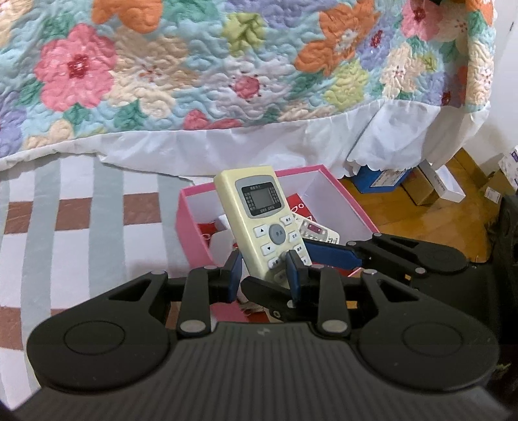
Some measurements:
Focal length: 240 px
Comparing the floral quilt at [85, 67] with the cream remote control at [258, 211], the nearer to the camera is the cream remote control.
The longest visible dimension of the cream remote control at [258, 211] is 8 centimeters.
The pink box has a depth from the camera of 45 centimeters.
